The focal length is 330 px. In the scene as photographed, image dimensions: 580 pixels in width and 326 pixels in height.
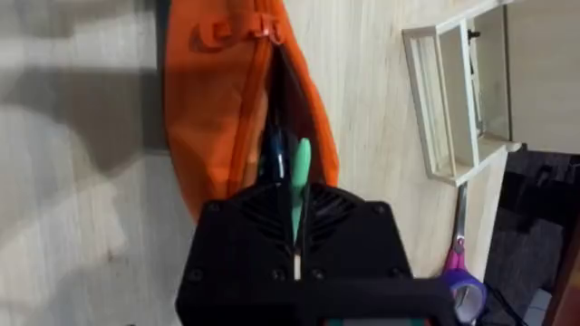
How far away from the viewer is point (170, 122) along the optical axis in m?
0.22

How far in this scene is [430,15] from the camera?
36.1 centimetres

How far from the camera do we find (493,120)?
1.381 feet

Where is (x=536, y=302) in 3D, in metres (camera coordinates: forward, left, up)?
(2.670, -1.952, -1.163)

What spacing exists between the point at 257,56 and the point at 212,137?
55mm

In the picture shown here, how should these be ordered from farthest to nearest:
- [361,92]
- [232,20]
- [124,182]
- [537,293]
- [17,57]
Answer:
[537,293]
[361,92]
[124,182]
[17,57]
[232,20]

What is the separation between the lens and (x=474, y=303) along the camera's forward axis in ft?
1.60

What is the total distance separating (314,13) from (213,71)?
0.458 feet

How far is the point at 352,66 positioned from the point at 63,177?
0.26 metres

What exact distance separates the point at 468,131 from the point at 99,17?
0.37 metres

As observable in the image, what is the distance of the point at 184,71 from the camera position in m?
0.21

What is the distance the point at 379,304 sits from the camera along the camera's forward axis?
0.317 ft

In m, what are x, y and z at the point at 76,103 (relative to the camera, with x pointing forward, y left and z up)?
(0.221, 0.145, 0.037)

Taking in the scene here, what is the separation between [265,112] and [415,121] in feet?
0.71

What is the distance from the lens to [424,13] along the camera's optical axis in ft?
1.17

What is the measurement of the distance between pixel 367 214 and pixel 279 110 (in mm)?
134

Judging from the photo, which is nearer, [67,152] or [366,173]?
[67,152]

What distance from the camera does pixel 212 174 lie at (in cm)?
20.9

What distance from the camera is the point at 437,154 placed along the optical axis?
1.327 feet

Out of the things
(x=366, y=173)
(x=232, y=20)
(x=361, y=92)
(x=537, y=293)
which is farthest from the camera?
(x=537, y=293)

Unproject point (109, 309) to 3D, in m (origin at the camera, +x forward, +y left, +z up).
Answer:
(0.262, 0.146, -0.120)

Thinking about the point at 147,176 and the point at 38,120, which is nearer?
the point at 38,120

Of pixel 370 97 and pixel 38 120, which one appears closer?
pixel 38 120
